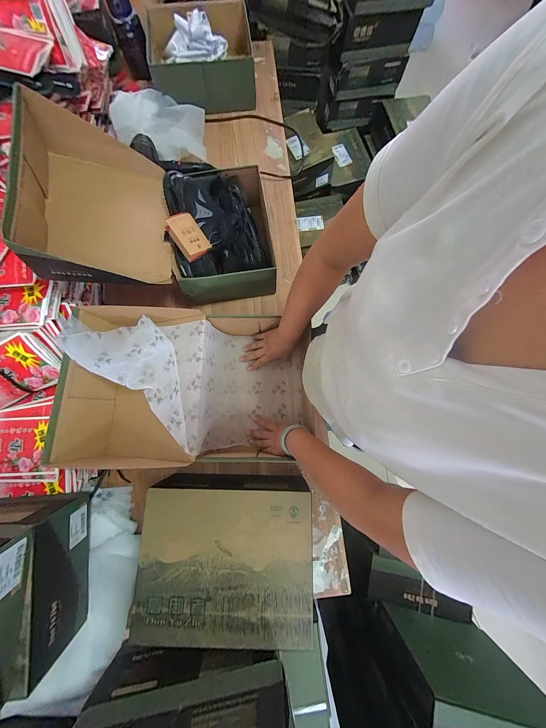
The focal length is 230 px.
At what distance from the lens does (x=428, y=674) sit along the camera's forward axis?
0.541 metres

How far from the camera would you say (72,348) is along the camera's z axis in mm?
486

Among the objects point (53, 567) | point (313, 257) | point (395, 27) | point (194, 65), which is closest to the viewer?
point (313, 257)

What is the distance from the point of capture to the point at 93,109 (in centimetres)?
73.1

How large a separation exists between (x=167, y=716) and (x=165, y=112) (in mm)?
1428

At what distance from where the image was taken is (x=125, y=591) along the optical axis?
513 millimetres

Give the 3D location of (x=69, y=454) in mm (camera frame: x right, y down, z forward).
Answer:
(-427, 191, 493)

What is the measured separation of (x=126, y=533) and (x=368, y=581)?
77.7cm

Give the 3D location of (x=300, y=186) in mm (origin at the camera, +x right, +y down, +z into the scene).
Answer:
(137, -876, 1160)

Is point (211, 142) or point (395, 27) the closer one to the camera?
point (211, 142)

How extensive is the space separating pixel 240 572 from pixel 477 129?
2.098ft

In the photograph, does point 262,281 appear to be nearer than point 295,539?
No

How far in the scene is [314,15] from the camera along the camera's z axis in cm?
86.7

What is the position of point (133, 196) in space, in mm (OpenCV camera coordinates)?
(-361, -431, 605)

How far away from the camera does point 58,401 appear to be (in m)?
0.487

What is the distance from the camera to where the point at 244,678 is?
1.237 ft

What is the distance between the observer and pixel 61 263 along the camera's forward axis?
0.436m

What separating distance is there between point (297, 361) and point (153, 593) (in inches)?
21.71

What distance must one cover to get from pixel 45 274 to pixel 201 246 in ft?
1.059

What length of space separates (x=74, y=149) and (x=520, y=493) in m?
0.952

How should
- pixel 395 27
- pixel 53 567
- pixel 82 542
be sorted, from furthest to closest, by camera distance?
pixel 395 27 > pixel 82 542 > pixel 53 567

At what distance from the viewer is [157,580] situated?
428mm
